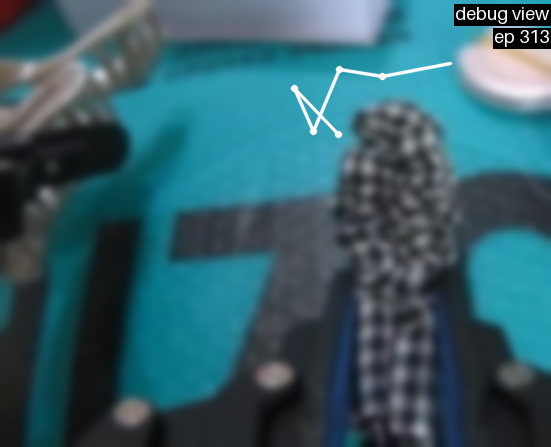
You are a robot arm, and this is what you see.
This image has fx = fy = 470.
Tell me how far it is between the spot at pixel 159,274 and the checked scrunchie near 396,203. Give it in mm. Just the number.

101

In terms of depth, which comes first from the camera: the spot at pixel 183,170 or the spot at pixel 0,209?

spot at pixel 0,209

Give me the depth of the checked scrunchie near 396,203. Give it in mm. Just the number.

117

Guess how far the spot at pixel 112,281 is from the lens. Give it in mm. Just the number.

183

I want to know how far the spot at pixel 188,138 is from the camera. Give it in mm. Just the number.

218

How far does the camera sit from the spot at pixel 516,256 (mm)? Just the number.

142

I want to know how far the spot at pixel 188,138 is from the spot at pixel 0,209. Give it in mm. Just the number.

123

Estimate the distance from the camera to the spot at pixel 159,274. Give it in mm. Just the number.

179

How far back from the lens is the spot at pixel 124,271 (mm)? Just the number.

185

